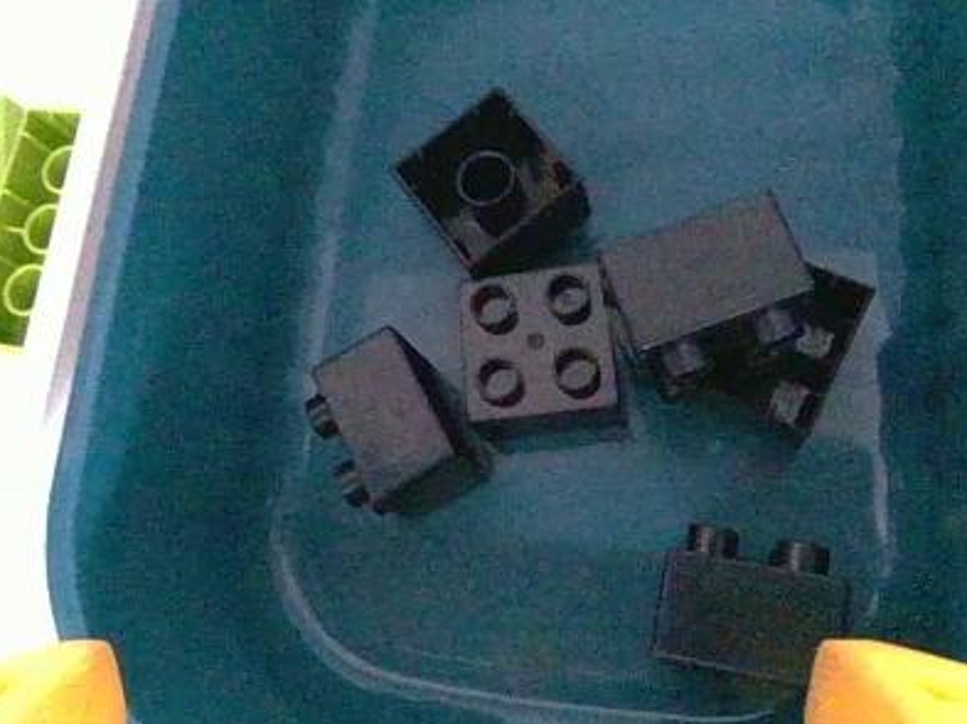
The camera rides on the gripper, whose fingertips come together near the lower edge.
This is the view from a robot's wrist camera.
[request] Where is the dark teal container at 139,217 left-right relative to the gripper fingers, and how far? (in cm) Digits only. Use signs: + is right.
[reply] -6.1
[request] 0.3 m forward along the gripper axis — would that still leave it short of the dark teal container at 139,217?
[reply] no
